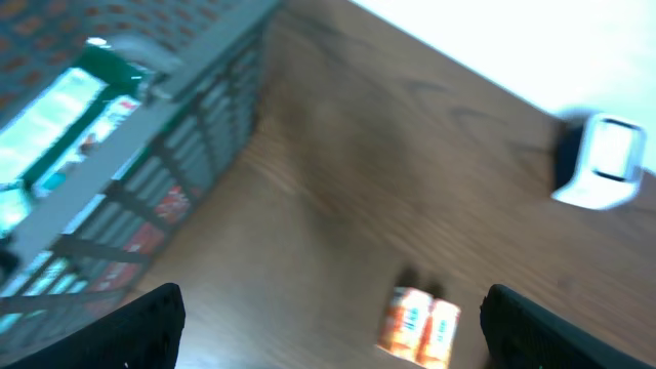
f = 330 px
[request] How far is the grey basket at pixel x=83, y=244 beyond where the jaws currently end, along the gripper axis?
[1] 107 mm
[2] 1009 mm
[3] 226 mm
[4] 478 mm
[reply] [1]
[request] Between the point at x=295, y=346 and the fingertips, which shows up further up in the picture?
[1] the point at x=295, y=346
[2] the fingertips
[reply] [2]
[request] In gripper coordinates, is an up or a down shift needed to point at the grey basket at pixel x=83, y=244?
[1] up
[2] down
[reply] [2]
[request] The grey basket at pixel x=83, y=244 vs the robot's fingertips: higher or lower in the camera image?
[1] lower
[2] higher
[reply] [2]
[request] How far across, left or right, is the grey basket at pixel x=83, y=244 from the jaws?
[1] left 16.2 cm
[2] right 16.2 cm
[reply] [1]
